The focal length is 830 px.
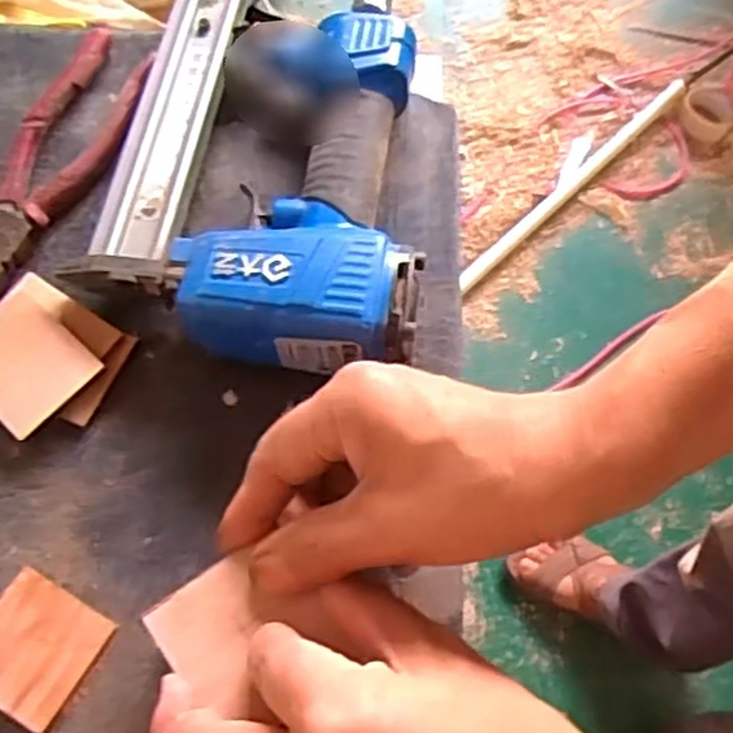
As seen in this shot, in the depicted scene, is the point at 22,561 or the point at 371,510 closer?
the point at 371,510

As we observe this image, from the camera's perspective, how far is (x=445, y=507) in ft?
0.903

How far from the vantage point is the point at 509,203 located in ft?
4.632

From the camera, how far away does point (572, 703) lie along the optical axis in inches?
44.90

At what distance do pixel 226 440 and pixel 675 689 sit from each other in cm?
99.3

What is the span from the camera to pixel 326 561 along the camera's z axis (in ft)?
0.977

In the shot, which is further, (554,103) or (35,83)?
(554,103)

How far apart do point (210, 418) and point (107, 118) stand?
186 mm

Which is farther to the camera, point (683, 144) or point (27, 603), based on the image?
point (683, 144)

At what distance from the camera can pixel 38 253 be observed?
1.416ft

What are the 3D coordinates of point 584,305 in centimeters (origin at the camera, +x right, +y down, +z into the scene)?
(35.5, -9.9, 134.4)

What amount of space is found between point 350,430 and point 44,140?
0.278m

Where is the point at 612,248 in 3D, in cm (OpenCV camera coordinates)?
(41.8, -20.0, 140.0)

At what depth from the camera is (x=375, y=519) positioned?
28.4 centimetres

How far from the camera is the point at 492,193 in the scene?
4.658ft

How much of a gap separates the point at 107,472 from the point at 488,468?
20.4cm

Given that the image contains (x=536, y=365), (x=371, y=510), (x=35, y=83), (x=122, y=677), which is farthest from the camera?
(x=536, y=365)

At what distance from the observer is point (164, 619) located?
31.2cm

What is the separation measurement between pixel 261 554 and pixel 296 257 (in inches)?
5.24

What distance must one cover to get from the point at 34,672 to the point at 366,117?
299mm

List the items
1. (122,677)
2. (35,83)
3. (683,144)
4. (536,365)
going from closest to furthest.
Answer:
(122,677) < (35,83) < (536,365) < (683,144)

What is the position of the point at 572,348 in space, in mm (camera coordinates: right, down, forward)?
(330, -29, 1321)

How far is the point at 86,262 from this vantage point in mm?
394
